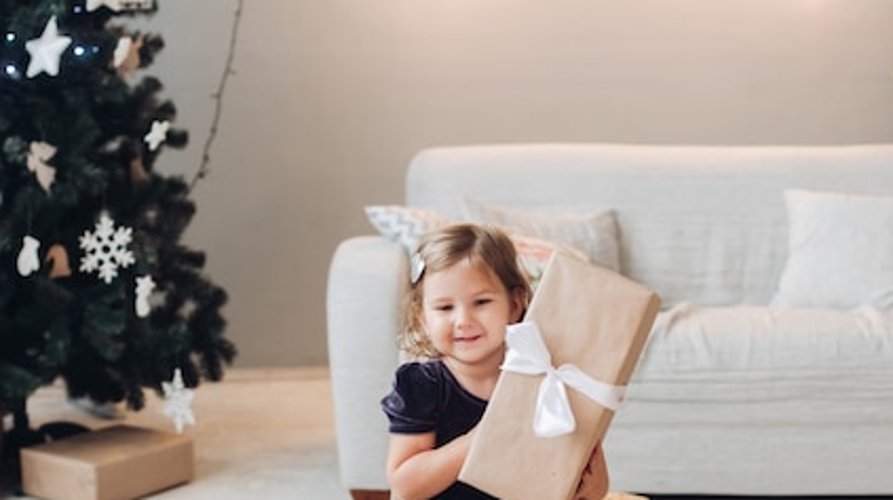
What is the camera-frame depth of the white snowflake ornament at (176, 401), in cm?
369.3
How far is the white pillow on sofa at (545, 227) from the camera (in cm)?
378.3
